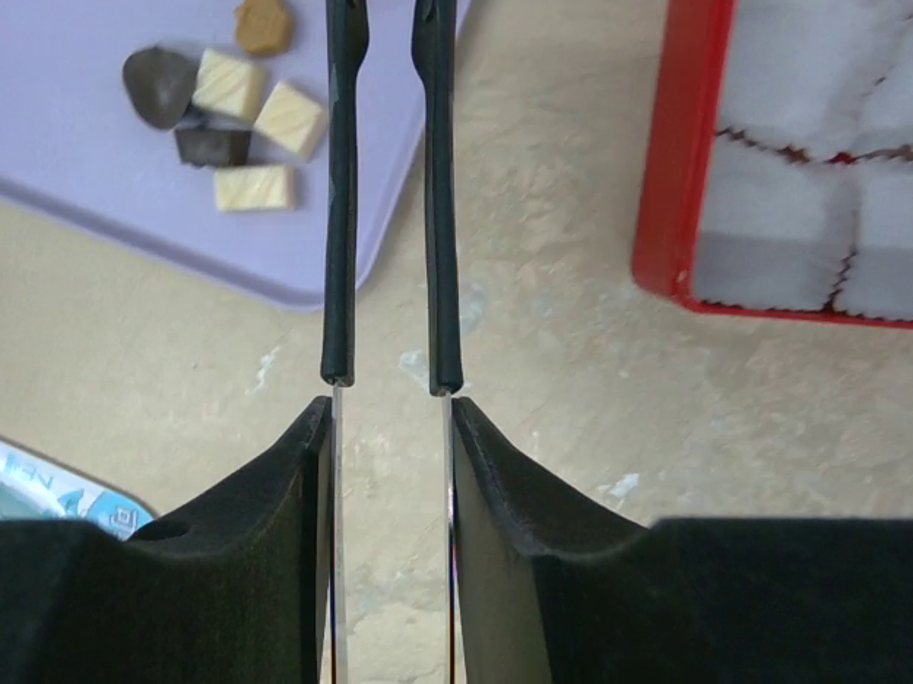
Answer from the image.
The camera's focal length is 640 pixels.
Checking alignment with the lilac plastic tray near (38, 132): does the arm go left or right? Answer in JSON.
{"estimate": "left"}
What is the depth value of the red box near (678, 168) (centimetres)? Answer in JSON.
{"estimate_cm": 24.2}
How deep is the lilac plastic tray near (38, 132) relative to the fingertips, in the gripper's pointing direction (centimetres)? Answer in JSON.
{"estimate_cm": 18.2}
